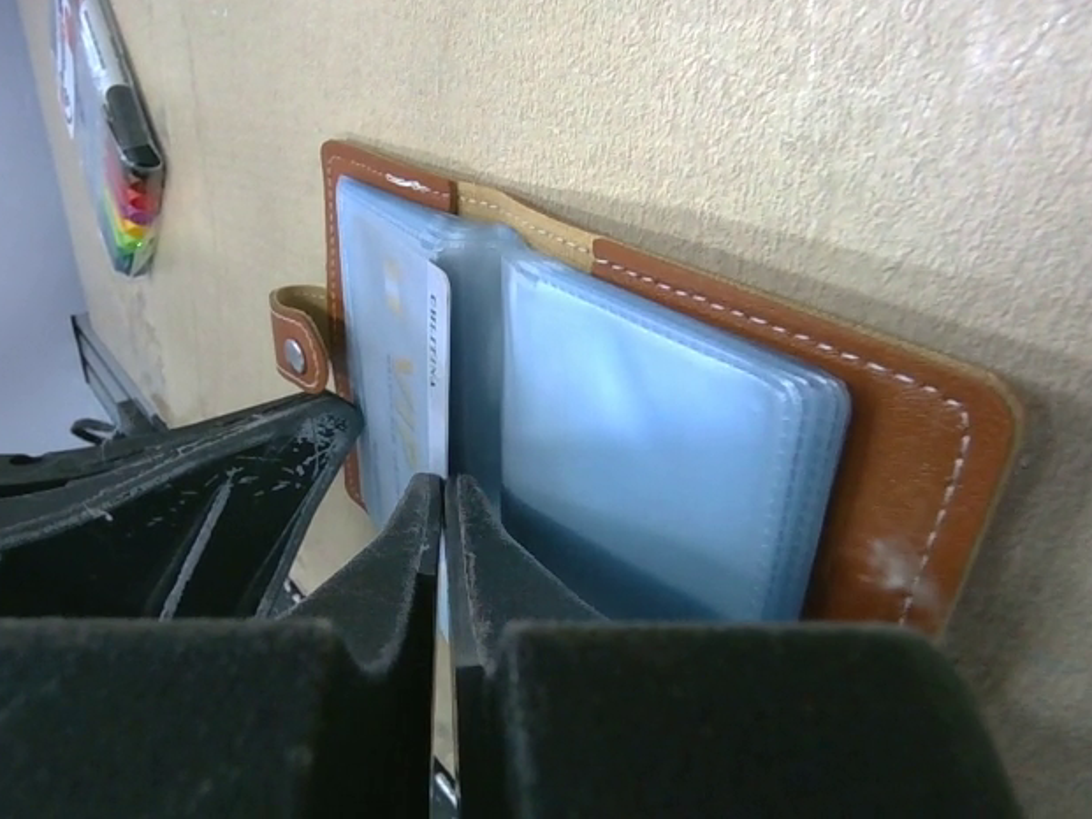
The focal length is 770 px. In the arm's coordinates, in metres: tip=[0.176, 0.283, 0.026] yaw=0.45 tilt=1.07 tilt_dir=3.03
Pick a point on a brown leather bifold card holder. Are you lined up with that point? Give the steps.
Brown leather bifold card holder: at (922, 466)
Spot straight below the gripper: (515, 465)
Gap right in the picture ≈ 0.076 m
Gap up in the picture ≈ 0.034 m
Picture right, in the arm's axes = (cos(yaw), sin(yaw)) = (cos(0.45), sin(0.45)) = (0.900, 0.435)
Picture up, in the arm's axes = (-sin(yaw), cos(yaw)) = (-0.435, 0.900)
Move = gap right × picture right + gap up × picture up = 0.076 × (0.900, 0.435) + 0.034 × (-0.435, 0.900) = (0.054, 0.064) m
Target = tip + move = (0.176, 0.283) + (0.054, 0.064) = (0.230, 0.347) m
Distance to move = √(0.054² + 0.064²) = 0.084 m
Lined up (within 0.02 m)? 0.084 ≥ 0.02, so no
